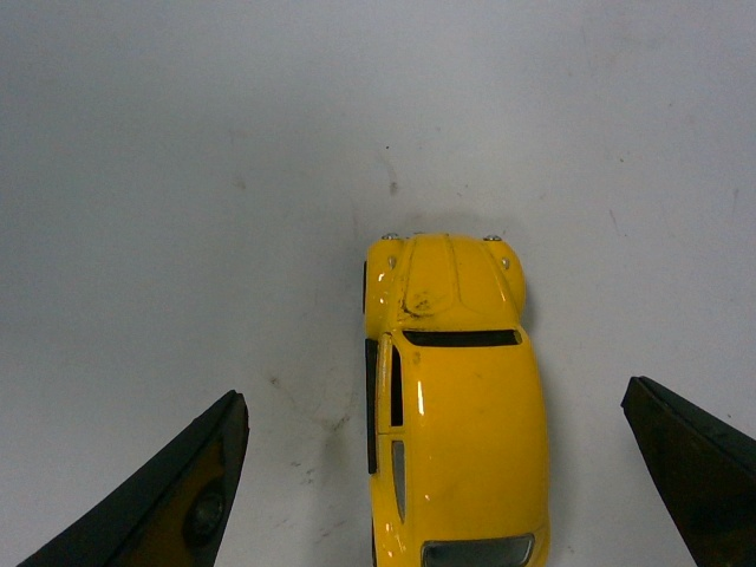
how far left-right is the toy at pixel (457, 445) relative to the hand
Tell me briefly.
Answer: Probably 0.009 metres to the right.
